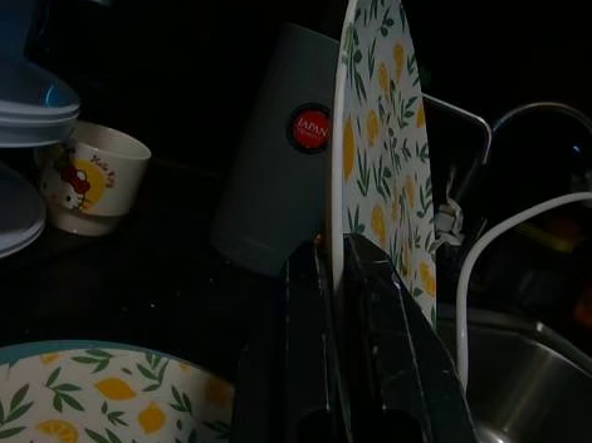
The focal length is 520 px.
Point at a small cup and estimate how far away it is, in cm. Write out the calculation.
Location: (93, 172)
Endpoints: (37, 160), (134, 197)
Size in the image = √((134 - 37)² + (197 - 160)²) = 104 px
Physical size ≈ 8.3 cm
Distance from the camera = focal length · physical size / size in the image = 520 · 8.3 / 104 = 41.5 cm
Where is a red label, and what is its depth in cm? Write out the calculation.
Location: (311, 122)
Endpoints: (310, 108), (310, 151)
Size in the image = 151 - 108 = 43 px
Physical size ≈ 3.9 cm
Distance from the camera = focal length · physical size / size in the image = 520 · 3.9 / 43 = 47.2 cm
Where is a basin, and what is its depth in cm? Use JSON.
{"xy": [546, 404], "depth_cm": 75.7}
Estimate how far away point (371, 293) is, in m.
0.082
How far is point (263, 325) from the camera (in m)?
0.082
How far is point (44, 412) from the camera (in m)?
0.224
